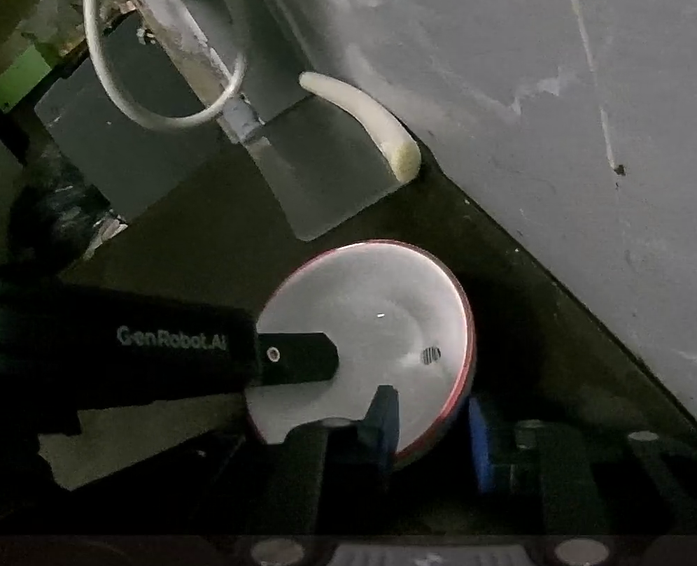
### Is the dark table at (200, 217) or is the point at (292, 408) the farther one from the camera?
dark table at (200, 217)

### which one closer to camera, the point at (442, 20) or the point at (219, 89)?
point at (442, 20)

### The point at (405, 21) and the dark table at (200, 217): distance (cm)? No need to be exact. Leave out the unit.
27

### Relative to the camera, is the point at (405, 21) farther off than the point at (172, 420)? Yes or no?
No

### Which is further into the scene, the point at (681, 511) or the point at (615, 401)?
point at (615, 401)

